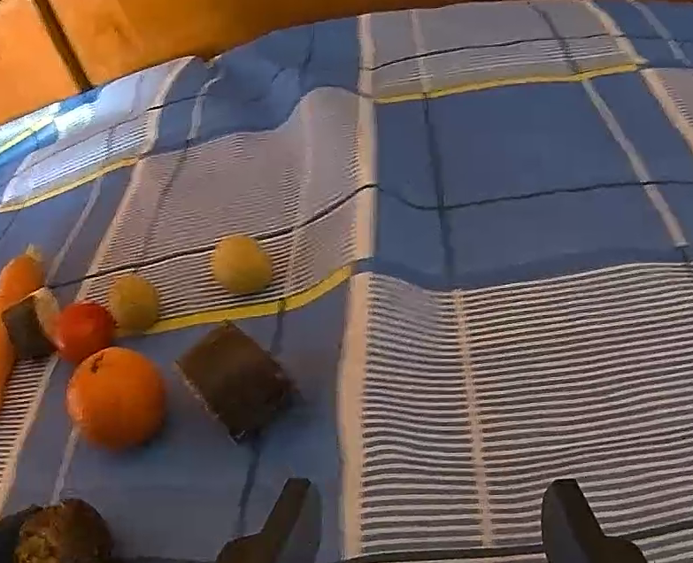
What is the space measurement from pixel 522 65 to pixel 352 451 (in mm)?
267

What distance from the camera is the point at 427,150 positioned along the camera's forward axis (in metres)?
0.279

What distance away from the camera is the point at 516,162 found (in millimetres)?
254

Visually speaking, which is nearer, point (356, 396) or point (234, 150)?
point (356, 396)

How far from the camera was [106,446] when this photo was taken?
18.6 centimetres

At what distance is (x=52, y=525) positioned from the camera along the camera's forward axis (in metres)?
0.153

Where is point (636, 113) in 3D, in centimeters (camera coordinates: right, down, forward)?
(15.4, -9.7, 25.8)

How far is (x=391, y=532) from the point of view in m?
0.137

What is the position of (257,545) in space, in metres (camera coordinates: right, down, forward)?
(-0.017, 0.045, 0.087)

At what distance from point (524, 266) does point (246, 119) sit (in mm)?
228

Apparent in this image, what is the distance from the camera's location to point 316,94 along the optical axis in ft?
1.040

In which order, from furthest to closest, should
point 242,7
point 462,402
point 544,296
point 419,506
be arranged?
point 242,7
point 544,296
point 462,402
point 419,506

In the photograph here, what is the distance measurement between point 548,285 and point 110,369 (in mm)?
167

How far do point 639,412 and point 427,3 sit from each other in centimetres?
40.3

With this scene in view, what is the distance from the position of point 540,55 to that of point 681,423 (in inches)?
10.33

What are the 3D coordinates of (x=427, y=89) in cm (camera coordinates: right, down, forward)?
(4.7, -12.0, 32.2)

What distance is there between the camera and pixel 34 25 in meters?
0.441

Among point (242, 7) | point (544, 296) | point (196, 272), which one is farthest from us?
point (242, 7)

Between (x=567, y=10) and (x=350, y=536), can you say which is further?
(x=567, y=10)

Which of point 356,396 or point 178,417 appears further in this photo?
point 178,417

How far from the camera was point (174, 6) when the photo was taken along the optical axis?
0.439m

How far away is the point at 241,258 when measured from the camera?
0.768ft

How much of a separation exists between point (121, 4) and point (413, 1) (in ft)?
0.881
